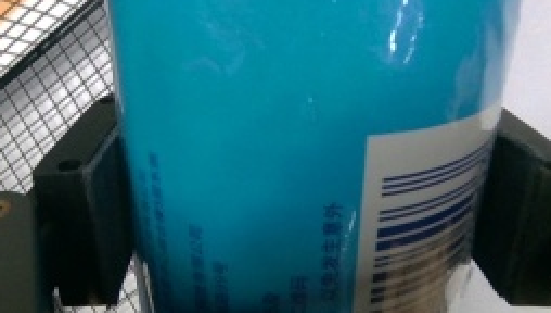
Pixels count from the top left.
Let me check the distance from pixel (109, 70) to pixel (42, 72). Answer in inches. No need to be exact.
About 2 inches, straight-line.
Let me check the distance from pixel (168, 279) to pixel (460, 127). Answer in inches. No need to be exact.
About 2 inches, straight-line.
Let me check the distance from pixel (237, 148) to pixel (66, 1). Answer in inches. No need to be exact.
About 11 inches, straight-line.
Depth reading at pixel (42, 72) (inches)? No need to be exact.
Its depth is about 12 inches.
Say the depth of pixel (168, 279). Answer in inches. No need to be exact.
3 inches.
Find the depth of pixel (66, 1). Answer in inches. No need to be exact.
It's about 12 inches away.
